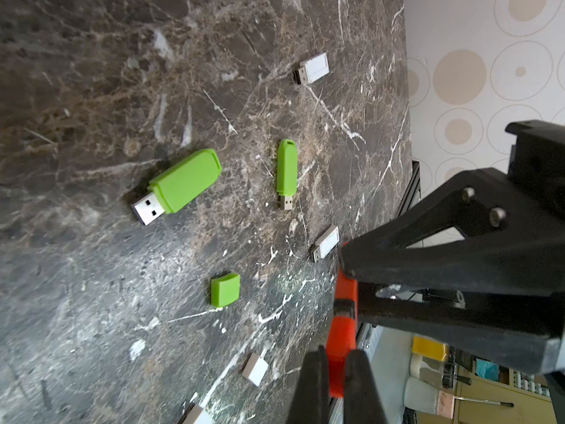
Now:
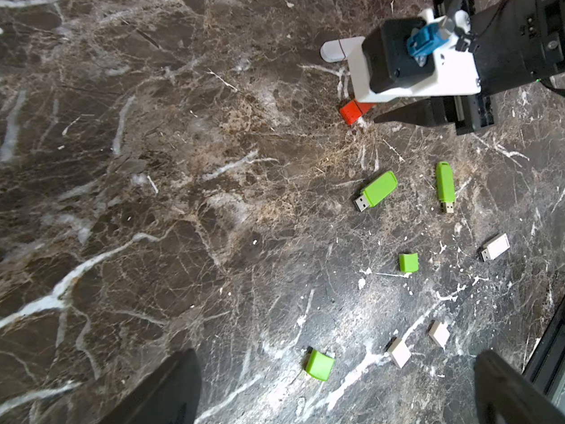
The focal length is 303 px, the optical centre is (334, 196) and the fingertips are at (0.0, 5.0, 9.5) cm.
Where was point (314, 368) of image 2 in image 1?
out of view
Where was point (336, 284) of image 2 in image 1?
[74, 376]
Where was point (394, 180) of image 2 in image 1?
[216, 164]
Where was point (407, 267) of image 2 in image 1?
[221, 297]
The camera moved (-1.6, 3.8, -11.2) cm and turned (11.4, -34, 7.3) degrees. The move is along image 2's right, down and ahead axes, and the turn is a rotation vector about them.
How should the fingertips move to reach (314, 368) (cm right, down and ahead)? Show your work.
In image 1: out of view, so can't triangulate
Estimated depth ≈ 23.6 cm
Right of the camera ≈ -1.5 cm
Down from the camera ≈ 12.5 cm
From the fingertips = (right, down, depth) − fingertips = (-1.5, 12.5, 23.6) − (0.0, 5.0, 9.5) = (-1.5, 7.5, 14.1) cm
Between the fingers? no
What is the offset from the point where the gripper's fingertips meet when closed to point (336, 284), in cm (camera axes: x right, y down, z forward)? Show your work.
In image 1: (74, 376)
Lens distortion: small
With the camera's turn undone = (74, 376) rotated by (-11.4, 34, -7.3) degrees = (307, 429)
Shift in y = 429 − 284 = 145 px
Pixels from centre = 429 − 196 = 233 px
Depth = (focal length × move down − pixels from centre × move ahead) / shift = (303 × 3.8 − 233 × (-11.2)) / 145 = (1151.4 − (-2609.6)) / 145 = 3761 / 145 = 25.9 cm
Right of the camera ≈ 0.2 cm
Down from the camera ≈ 7.0 cm
From the fingertips = (right, down, depth) − fingertips = (0.2, 7.0, 25.9) − (0.0, 5.0, 9.5) = (0.2, 2.0, 16.4) cm
Between the fingers? no
